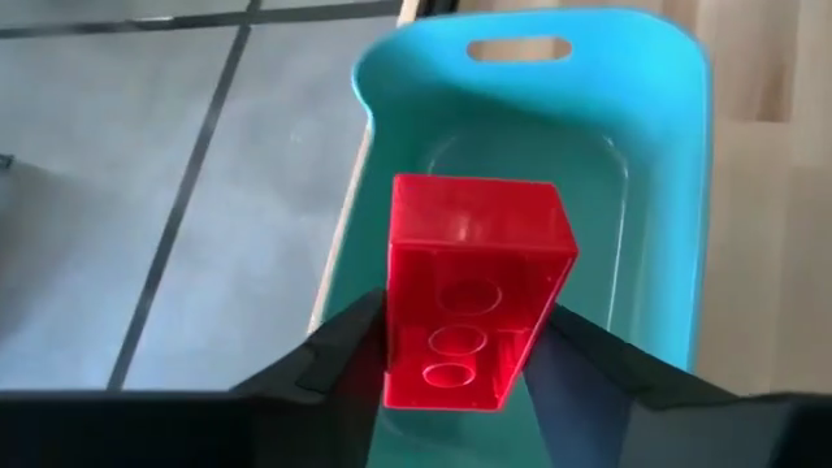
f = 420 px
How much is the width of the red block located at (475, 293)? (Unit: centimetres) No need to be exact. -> Approximately 3 centimetres
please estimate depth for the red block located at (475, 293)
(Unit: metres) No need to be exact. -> Approximately 0.08 metres
